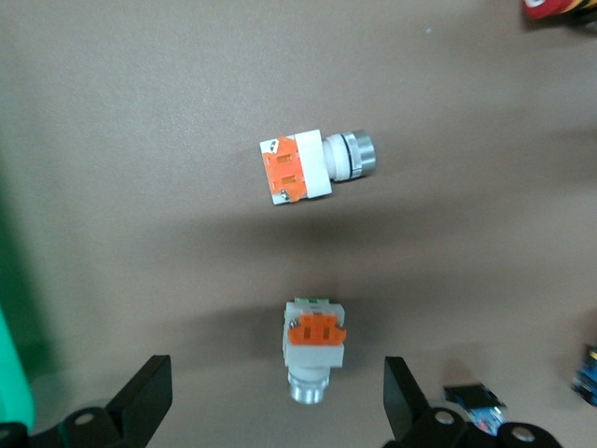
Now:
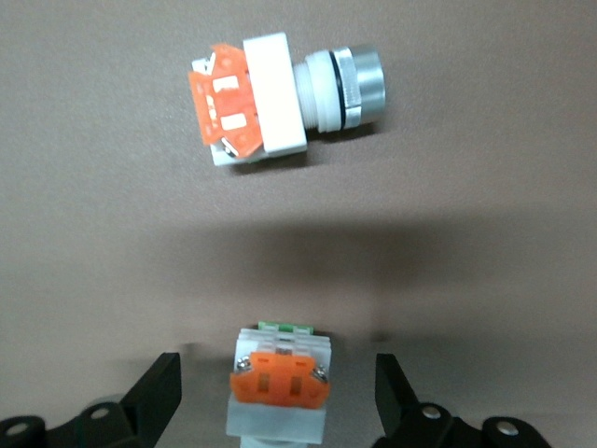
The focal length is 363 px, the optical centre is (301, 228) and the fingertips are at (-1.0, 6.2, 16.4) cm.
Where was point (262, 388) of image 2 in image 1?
[306, 336]
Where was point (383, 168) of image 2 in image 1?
[371, 197]
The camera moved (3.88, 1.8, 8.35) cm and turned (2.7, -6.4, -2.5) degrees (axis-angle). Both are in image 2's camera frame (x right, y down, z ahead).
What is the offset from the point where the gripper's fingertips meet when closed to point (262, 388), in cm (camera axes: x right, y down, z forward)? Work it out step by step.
In image 1: (306, 336)
Lens distortion: small
With the camera's turn undone = (306, 336) rotated by (-2.7, 6.4, 2.5) degrees = (342, 357)
Disparity in x = 342 - 262 = 80 px
Pixels from centre = 342 - 301 = 41 px
Depth = (focal length * move right - pixels from centre * move ahead) / disparity = (363 * 3.88 - 41 * 8.35) / 80 = (1408.44 - 342.35) / 80 = 1066.09 / 80 = 13.3 cm
Right of the camera = (x - centre x) * depth / focal length = (262 - 301) * 13.3 / 363 = -1.4 cm
Down from the camera = (y - centre y) * depth / focal length = (388 - 228) * 13.3 / 363 = 5.9 cm
From the fingertips = (right, down, depth) - fingertips = (-1.4, 5.9, 13.3) - (-1.0, 6.2, 16.4) = (-0.4, -0.3, -3.1) cm
Between the fingers? maybe
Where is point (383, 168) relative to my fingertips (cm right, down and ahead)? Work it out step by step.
In image 1: (371, 197)
Lens distortion: small
With the camera's turn undone = (371, 197) rotated by (-2.7, 6.4, 2.5) degrees = (415, 218)
Disparity in y = 218 - 168 = 50 px
Pixels from centre = 218 - 228 = -10 px
Depth = (focal length * move down - pixels from centre * move ahead) / disparity = (363 * 1.8 - (-10) * 8.35) / 50 = (653.4 - (-83.5)) / 50 = 736.9 / 50 = 14.7 cm
Right of the camera = (x - centre x) * depth / focal length = (383 - 301) * 14.7 / 363 = 3.3 cm
Down from the camera = (y - centre y) * depth / focal length = (168 - 228) * 14.7 / 363 = -2.4 cm
From the fingertips = (right, down, depth) - fingertips = (3.3, -2.4, 14.7) - (-1.0, 6.2, 16.4) = (4.3, -8.6, -1.7) cm
Between the fingers? no
